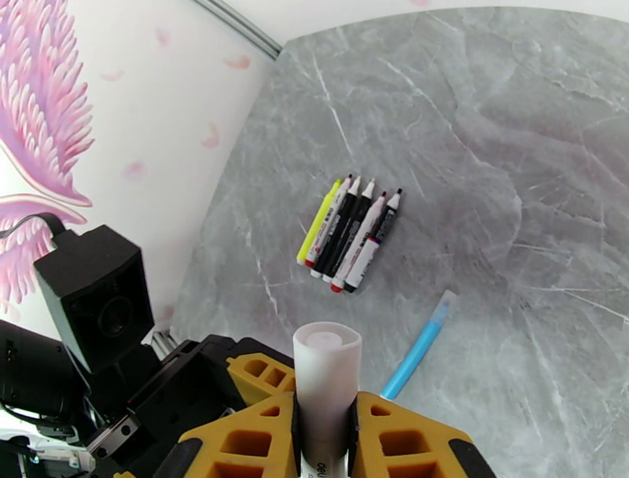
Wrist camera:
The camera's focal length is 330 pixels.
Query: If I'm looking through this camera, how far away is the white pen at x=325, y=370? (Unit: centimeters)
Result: Approximately 7.3 centimeters.
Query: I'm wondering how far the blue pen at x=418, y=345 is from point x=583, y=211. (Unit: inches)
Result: Approximately 8.5 inches.
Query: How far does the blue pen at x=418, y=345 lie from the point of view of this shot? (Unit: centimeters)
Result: Approximately 30.7 centimeters.
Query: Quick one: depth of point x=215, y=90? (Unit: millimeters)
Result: Approximately 647 millimeters.
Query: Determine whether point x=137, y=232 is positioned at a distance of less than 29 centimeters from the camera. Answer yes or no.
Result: No.
